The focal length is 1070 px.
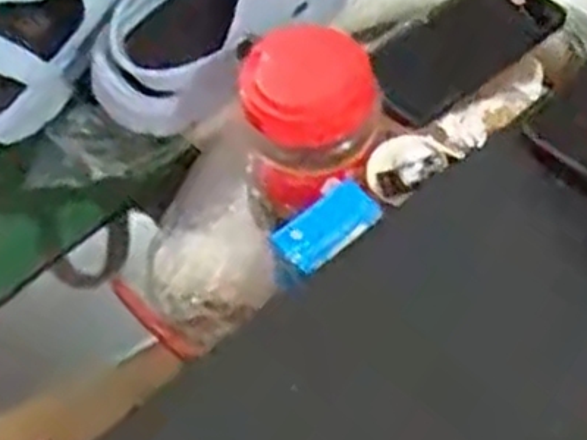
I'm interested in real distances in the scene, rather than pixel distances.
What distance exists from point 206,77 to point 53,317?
0.651ft

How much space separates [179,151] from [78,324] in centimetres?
14.2

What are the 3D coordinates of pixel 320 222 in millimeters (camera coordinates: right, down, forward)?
(17, 1, 655)

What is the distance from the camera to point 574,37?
30.15 inches

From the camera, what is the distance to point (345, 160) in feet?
2.335

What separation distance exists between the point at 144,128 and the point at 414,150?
0.202 metres

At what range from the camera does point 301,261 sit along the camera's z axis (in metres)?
0.641

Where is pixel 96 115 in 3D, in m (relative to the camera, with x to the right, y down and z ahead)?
(-0.146, -0.079, 0.809)

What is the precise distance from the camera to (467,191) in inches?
26.28

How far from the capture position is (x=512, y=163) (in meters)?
0.663

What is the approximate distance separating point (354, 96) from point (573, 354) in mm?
208

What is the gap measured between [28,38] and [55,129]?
7.6 cm

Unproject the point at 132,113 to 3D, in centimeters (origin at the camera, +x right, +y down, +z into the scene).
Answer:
(-11.4, -7.7, 77.1)

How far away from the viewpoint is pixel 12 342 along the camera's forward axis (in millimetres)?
777

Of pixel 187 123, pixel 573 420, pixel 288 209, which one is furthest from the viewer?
pixel 187 123

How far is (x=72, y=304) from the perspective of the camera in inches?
30.53

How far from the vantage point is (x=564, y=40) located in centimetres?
76.6

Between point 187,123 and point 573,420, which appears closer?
point 573,420

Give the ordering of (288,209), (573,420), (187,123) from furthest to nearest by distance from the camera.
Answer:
(187,123), (288,209), (573,420)

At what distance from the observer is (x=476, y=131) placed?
0.710 m

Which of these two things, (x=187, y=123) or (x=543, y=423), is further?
(x=187, y=123)

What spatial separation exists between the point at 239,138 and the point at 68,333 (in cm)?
18.3
